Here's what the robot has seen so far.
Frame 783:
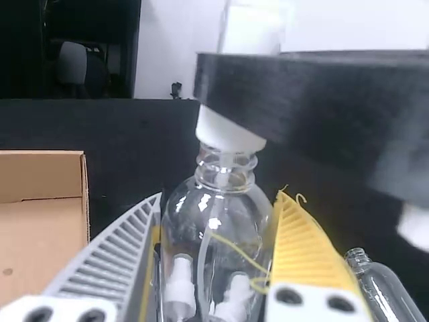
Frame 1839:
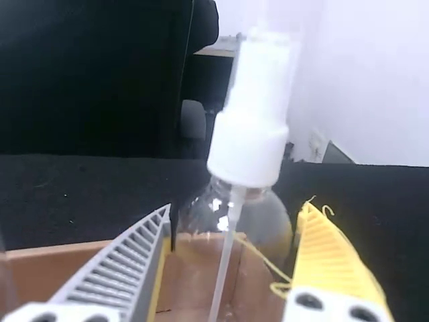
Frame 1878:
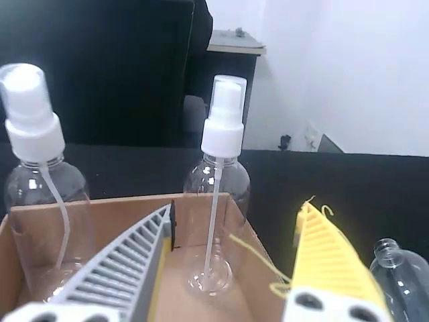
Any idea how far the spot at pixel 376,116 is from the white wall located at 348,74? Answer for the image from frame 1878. approx 0.225m
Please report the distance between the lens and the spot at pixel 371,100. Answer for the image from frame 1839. Roughly 0.992m from the viewpoint.
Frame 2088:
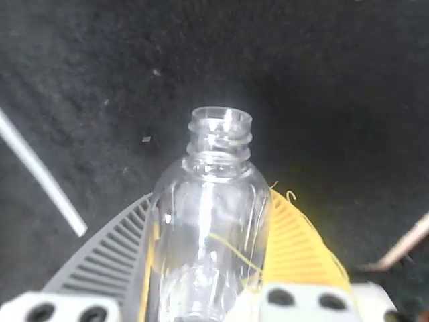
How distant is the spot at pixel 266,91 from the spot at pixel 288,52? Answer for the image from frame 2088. The distance is about 0.018m.
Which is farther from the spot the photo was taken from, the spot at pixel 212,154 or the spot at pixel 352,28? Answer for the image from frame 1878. Probably the spot at pixel 352,28.
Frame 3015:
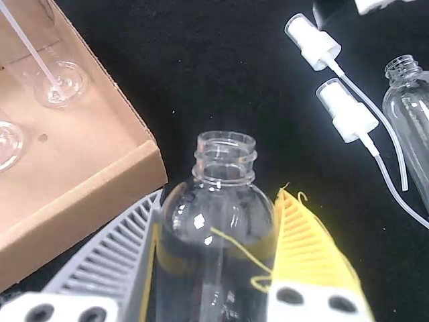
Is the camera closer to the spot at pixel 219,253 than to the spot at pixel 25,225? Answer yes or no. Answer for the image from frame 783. Yes.
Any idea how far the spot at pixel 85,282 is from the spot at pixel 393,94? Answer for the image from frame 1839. Somewhere around 1.025m.
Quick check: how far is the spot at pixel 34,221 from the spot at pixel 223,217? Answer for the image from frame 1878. About 0.103m.
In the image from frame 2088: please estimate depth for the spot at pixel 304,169 Its depth is about 0.146m.
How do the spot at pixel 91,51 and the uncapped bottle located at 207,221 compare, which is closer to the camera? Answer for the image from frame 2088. The closer one is the uncapped bottle located at 207,221.
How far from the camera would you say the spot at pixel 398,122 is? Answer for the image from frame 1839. 0.881m from the camera.
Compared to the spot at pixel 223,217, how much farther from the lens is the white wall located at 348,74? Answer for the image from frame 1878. That's about 0.951m.
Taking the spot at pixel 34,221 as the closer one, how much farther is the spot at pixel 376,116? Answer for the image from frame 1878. About 0.827m further away.
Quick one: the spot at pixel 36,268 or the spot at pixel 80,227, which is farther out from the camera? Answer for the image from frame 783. Looks like the spot at pixel 80,227.
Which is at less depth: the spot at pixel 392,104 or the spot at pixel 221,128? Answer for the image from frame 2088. the spot at pixel 221,128
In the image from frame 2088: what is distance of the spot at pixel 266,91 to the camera It's roughly 0.132m from the lens.
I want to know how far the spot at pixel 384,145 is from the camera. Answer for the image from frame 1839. 0.939m from the camera.
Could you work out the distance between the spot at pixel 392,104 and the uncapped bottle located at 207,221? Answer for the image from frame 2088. That's roughly 0.097m.
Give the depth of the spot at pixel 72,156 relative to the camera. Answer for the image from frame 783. Around 0.276m.
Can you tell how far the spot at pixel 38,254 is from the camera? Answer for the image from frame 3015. Approximately 0.168m.
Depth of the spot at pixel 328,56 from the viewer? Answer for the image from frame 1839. Looks like 1.226m.
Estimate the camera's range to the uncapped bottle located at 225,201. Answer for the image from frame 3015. It's roughly 0.110m from the lens.
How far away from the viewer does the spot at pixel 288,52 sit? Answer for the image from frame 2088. Somewhere near 0.125m.
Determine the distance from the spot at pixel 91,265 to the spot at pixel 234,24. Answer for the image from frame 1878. Just about 1.564m.
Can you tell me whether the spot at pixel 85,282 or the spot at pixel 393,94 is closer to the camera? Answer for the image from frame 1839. The spot at pixel 85,282.
